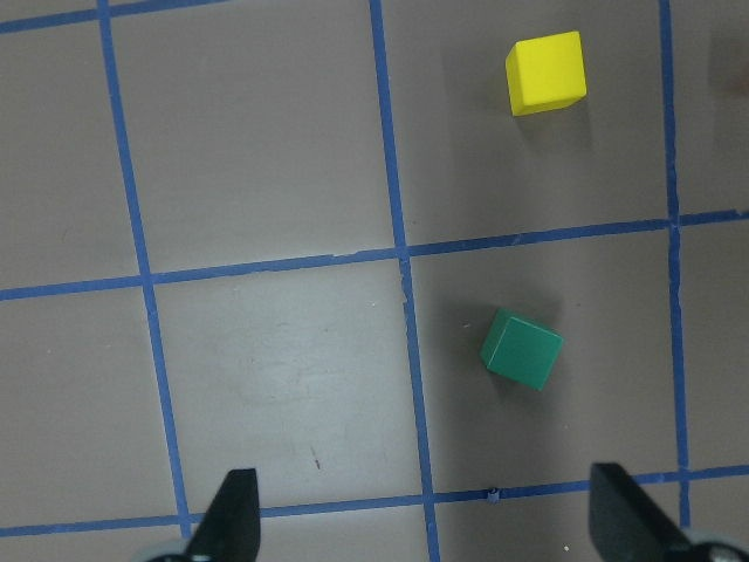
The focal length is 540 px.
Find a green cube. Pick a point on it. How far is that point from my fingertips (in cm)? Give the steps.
Where the fingertips would meet: at (419, 477), depth ≈ 16.0 cm
Green cube: at (521, 348), depth ≈ 44.9 cm
Ahead = object depth − fingertip depth = 44.9 − 16.0 = 28.9 cm
Right of the fingertips ≈ 10.6 cm
Down from the fingertips ≈ -0.4 cm
Straight-line distance = √(ahead² + right² + down²) = √(28.9² + 10.6² + (-0.4)²) = 30.8 cm
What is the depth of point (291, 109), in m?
0.482
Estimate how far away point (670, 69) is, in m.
0.466
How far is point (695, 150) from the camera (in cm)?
47.3
